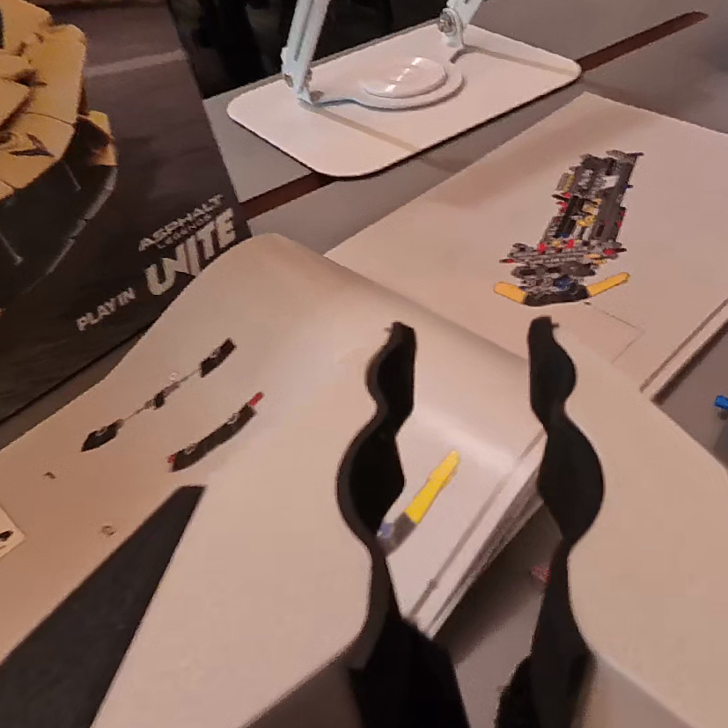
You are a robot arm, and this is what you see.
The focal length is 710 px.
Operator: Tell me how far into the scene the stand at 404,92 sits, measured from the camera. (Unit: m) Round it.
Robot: 0.51 m
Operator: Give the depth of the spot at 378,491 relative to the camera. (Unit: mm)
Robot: 104 mm
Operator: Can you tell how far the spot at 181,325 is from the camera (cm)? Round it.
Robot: 33 cm
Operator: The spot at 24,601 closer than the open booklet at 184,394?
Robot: Yep
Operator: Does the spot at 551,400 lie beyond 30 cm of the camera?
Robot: Nope
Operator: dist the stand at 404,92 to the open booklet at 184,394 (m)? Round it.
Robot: 0.31 m
